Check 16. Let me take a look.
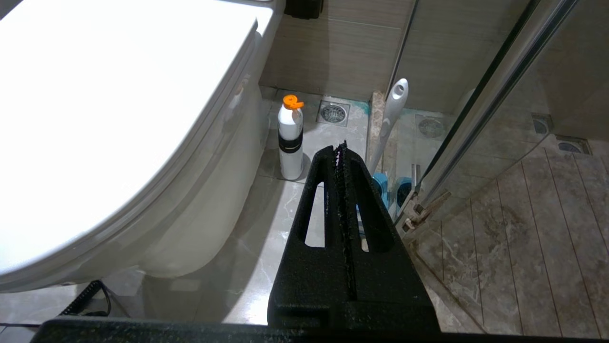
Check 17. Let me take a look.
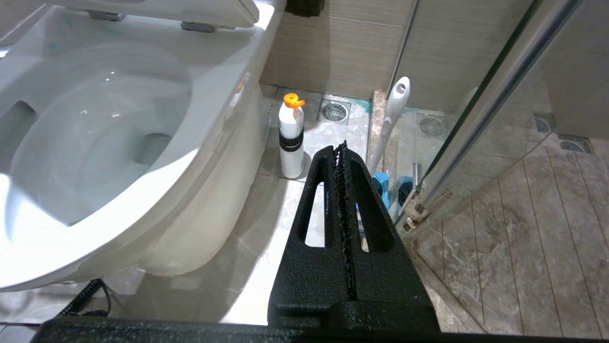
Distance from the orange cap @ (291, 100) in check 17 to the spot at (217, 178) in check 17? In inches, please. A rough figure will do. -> 8 inches
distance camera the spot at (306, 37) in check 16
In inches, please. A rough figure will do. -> 33 inches
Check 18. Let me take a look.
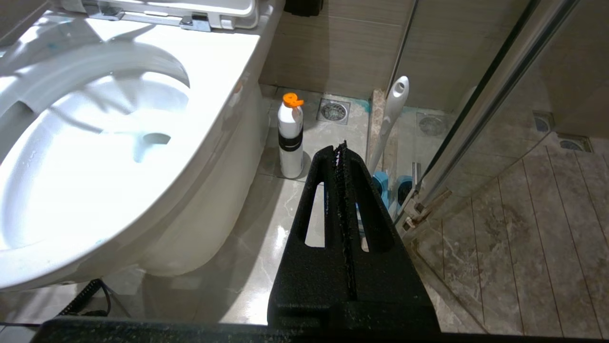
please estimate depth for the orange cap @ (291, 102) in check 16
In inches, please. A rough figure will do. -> 24 inches
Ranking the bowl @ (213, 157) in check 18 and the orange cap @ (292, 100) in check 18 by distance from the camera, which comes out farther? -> the orange cap
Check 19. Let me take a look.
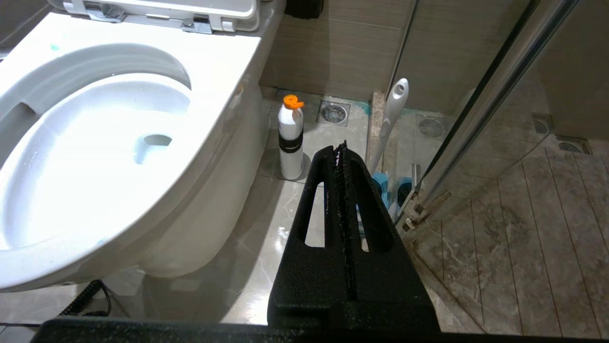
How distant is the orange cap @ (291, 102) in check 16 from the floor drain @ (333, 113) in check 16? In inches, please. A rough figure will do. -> 14 inches
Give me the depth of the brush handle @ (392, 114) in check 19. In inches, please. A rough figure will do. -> 18 inches
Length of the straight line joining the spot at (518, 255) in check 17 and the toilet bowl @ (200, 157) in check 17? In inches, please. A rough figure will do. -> 29 inches
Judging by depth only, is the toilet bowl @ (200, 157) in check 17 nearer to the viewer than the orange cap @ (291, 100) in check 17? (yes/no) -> yes
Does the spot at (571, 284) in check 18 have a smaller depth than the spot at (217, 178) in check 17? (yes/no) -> no
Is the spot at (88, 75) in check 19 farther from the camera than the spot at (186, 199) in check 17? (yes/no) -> yes
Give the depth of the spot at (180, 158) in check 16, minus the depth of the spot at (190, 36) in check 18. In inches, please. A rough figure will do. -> -6 inches
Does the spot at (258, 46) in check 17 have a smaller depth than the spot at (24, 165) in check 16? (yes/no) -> no
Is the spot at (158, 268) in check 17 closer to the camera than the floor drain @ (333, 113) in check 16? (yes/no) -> yes
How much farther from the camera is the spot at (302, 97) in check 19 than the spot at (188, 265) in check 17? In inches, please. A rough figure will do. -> 13 inches
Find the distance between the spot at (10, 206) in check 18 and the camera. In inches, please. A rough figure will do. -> 16 inches
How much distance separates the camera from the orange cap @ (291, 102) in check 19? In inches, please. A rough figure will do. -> 25 inches
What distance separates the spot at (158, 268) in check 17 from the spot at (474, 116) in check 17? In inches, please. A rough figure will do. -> 24 inches
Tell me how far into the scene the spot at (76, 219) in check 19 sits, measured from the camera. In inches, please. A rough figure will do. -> 18 inches
